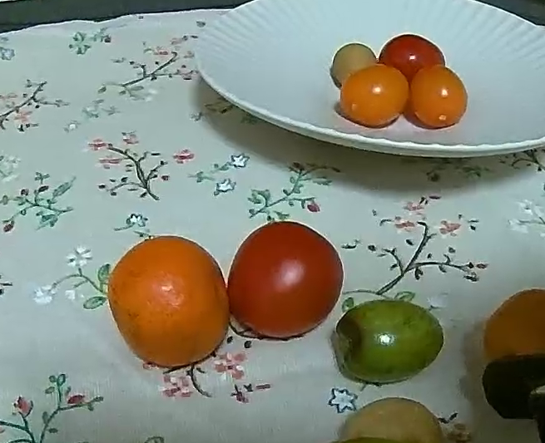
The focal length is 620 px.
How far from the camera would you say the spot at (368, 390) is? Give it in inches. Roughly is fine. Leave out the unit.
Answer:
8
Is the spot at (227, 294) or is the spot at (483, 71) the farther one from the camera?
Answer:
spot at (483, 71)
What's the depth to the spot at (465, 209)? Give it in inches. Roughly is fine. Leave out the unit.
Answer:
11
